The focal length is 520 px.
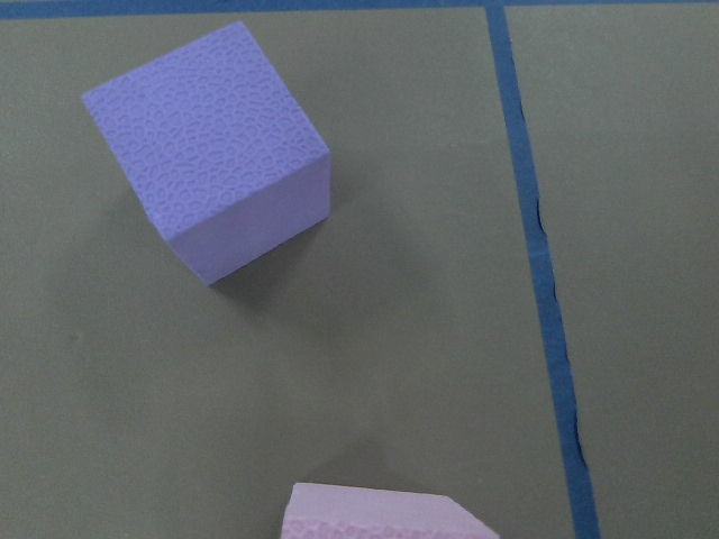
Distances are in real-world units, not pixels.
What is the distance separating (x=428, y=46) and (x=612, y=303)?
145 mm

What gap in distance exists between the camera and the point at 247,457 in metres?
0.201

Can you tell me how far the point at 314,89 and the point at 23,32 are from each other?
5.40 inches

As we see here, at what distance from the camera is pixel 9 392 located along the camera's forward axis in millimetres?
202

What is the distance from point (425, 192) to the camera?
9.11 inches

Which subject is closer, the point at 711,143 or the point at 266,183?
the point at 266,183

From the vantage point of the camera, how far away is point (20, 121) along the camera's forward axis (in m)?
0.229

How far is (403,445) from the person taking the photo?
205 mm

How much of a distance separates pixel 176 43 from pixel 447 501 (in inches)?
9.03

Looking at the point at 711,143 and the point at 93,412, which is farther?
the point at 711,143

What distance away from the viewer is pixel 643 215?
0.235 meters

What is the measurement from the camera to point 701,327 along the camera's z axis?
224 millimetres

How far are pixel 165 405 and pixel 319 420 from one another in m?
0.060

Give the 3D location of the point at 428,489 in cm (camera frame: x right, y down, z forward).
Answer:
(2.7, 8.4, 20.1)

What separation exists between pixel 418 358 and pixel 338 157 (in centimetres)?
9.5

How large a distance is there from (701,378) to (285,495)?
0.178 meters

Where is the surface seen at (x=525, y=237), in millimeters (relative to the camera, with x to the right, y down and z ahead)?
(73, -15, 229)

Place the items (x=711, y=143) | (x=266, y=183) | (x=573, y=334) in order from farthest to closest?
(x=711, y=143), (x=573, y=334), (x=266, y=183)

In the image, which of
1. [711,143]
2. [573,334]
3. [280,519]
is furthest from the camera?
[711,143]

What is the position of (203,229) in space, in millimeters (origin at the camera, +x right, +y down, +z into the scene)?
(-50, -14, 168)

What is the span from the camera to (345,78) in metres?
0.243

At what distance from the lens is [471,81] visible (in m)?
0.246

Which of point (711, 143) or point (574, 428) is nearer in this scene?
point (574, 428)
